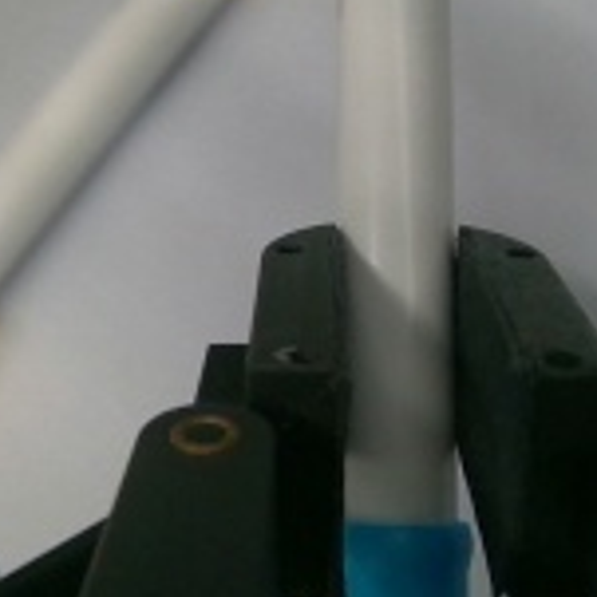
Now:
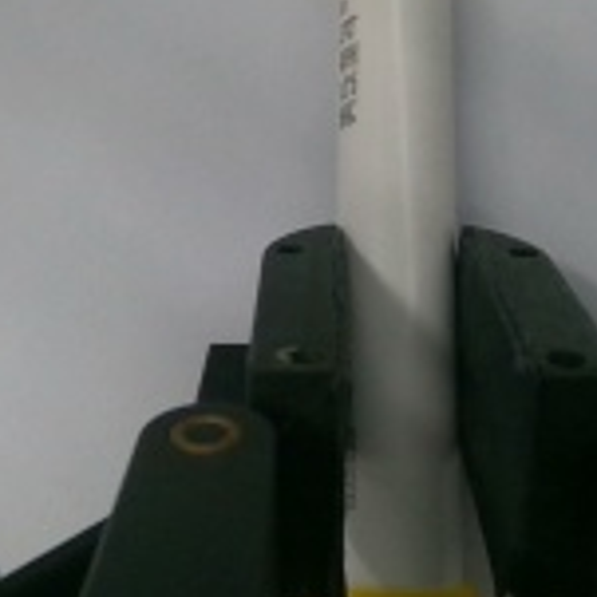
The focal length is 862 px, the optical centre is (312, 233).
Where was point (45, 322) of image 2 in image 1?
[101, 363]
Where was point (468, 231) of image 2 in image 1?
on the gripper
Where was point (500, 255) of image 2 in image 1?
on the gripper
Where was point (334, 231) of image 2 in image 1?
on the gripper
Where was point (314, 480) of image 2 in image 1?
on the gripper
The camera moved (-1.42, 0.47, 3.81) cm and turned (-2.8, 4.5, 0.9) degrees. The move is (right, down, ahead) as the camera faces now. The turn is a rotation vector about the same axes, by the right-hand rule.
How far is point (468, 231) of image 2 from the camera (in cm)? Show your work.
In image 1: it moves with the camera, so can't triangulate
Depth ~ 9.2 cm
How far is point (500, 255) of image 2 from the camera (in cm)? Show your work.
In image 1: it moves with the camera, so can't triangulate
Depth ~ 8.7 cm
